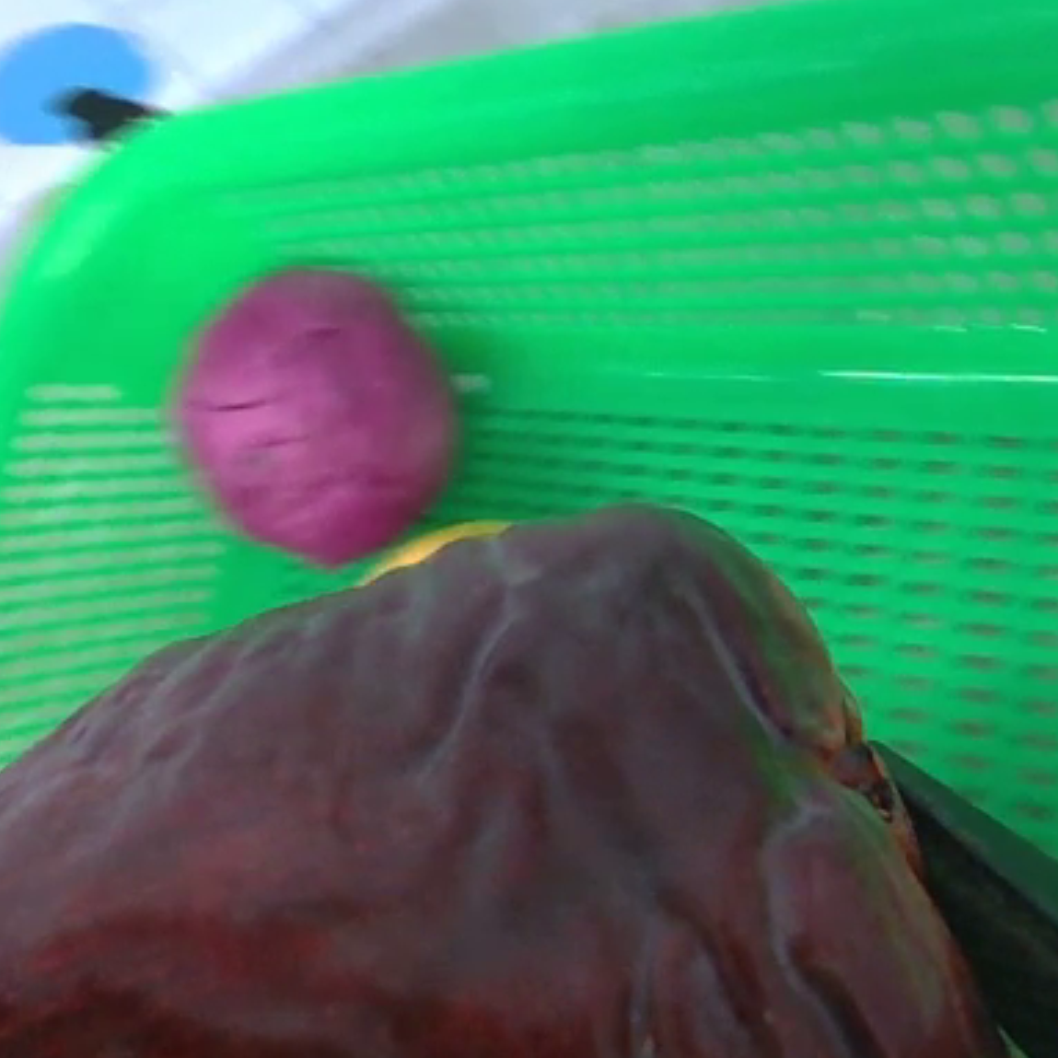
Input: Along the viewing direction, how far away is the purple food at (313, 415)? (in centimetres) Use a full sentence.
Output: The distance between the lens and the purple food at (313, 415) is 26.1 centimetres.
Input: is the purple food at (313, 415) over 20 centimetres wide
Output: Nope
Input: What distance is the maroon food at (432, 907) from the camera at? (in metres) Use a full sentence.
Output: The z-distance from the camera to the maroon food at (432, 907) is 0.063 metres.
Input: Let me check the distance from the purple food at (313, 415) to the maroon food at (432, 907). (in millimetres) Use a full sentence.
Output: A string stretched from the purple food at (313, 415) to the maroon food at (432, 907) would measure 201 millimetres.
